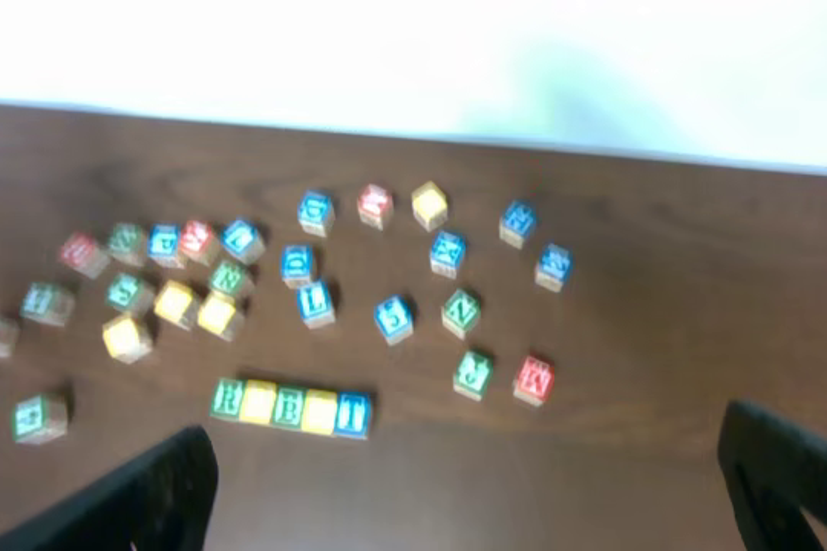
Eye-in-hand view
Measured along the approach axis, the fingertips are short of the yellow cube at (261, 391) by 31.8 cm.
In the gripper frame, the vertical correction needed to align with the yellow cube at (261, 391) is 23.4 cm down.
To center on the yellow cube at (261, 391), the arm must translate left.
